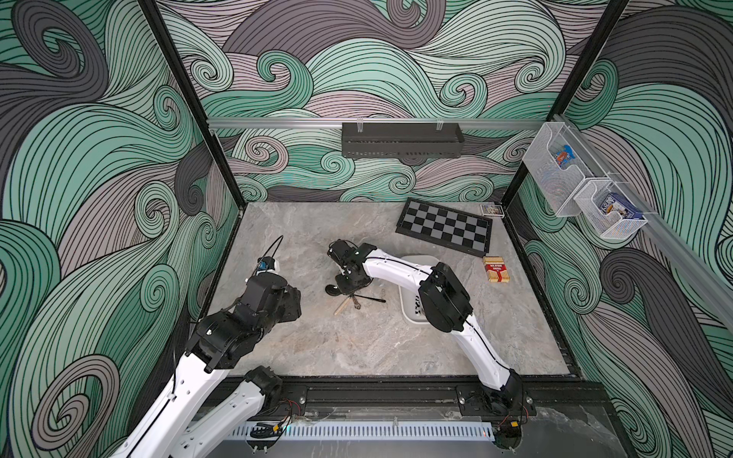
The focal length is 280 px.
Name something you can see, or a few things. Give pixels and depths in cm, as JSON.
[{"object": "black grey chessboard box", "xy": [428, 221], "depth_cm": 112.0}]
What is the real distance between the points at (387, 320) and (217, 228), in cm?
74.2
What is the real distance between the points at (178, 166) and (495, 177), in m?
1.182
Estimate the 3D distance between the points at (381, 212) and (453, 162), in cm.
35.7
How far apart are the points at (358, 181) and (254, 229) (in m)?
0.482
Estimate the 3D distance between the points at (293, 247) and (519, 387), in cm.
83.2
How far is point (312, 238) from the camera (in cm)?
112.0
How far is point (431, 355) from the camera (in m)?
0.830
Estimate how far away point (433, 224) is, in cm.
111.5
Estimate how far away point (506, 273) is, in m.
0.988
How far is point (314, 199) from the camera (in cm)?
125.1
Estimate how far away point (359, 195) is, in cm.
125.8
